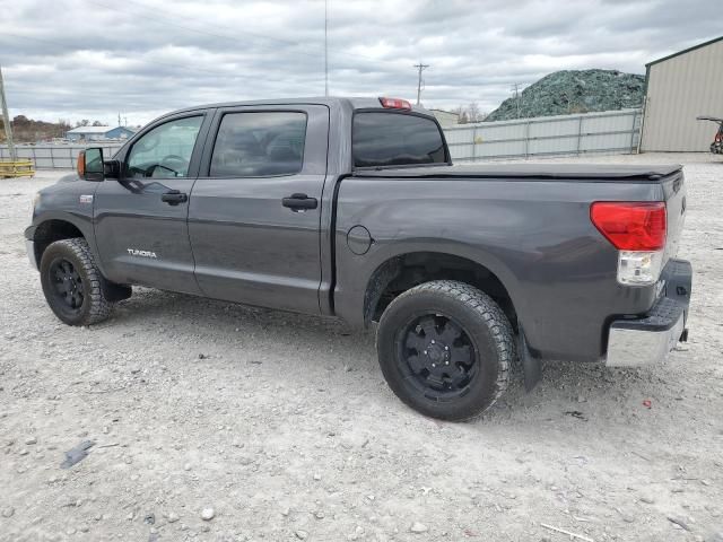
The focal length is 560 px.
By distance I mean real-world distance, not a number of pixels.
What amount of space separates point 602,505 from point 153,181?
3.60 metres

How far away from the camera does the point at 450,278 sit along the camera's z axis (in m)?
3.34

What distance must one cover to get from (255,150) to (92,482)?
223 cm

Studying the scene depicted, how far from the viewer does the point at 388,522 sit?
2.39m

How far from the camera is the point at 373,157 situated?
12.4 feet

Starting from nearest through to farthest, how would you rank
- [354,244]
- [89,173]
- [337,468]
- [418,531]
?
[418,531] → [337,468] → [354,244] → [89,173]

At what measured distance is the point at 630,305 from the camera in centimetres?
260

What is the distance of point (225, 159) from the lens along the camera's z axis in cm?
396

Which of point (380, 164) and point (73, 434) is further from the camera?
point (380, 164)

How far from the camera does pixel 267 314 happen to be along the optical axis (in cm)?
506

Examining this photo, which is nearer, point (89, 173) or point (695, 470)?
point (695, 470)

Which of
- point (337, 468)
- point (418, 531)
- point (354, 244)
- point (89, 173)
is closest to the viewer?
point (418, 531)

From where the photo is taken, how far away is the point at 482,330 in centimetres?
290

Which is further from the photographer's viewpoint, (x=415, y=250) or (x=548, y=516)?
(x=415, y=250)

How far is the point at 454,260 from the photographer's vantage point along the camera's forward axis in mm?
3127

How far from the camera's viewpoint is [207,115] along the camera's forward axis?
4.08 m

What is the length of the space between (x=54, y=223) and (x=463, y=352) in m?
3.90

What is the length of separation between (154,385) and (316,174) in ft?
5.69

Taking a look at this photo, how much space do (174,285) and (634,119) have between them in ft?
91.2

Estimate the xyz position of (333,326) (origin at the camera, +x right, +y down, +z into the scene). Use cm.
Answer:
(-23, 47, 478)

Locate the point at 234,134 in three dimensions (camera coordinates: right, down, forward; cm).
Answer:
(-89, -95, 395)

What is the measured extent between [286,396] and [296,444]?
0.57m

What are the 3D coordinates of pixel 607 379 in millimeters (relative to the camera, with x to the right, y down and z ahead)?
(1600, 710, 3676)
